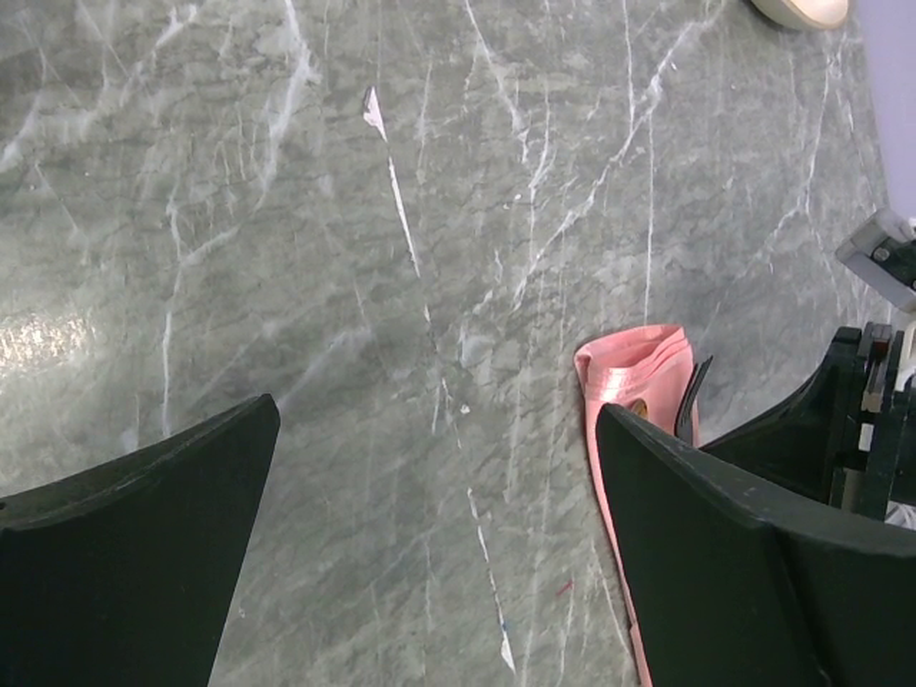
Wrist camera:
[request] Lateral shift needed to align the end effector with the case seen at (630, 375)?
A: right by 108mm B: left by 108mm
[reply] A
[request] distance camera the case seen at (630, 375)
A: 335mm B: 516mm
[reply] A
